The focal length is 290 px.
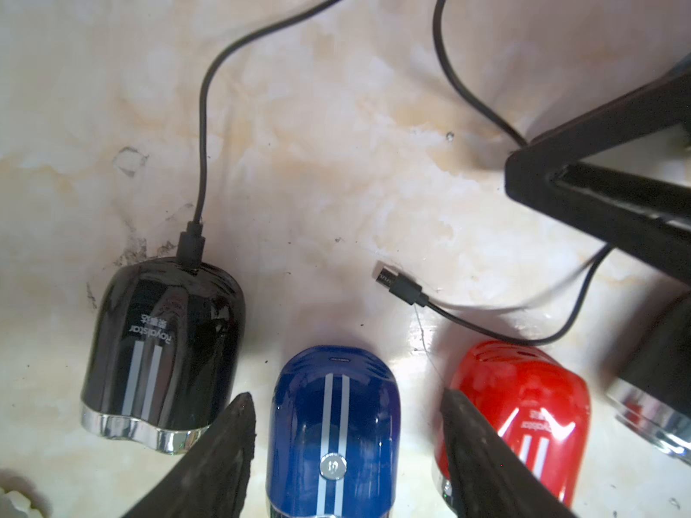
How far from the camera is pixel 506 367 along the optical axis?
118 mm

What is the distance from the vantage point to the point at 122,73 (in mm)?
123

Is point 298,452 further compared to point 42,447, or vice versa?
point 42,447

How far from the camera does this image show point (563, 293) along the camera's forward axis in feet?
0.453

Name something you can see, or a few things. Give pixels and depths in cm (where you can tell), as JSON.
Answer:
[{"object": "cable", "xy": [202, 134]}, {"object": "red shaver", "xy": [519, 404], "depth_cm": 11.3}, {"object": "black shaver", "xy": [165, 339], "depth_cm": 10.7}, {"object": "blue shaver", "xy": [334, 417], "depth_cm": 11.1}, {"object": "loose plug", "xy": [396, 285], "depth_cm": 13.2}, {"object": "desk", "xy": [329, 156], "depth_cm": 12.8}]

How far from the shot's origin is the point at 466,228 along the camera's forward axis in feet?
0.438

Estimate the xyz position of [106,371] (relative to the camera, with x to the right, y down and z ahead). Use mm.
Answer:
(-88, 39, 107)

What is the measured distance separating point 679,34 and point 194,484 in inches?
9.02

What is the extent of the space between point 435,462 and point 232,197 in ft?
0.484

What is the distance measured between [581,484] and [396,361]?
0.377ft

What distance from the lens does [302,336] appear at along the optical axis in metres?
0.140

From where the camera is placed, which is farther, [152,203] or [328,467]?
[152,203]

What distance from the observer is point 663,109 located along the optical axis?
71 millimetres

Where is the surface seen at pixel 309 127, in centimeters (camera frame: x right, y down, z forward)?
(-1.6, -5.5, 12.7)

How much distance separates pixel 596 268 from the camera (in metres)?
0.135

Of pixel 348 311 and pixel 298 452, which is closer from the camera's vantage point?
pixel 298 452

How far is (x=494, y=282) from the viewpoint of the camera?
0.450 feet
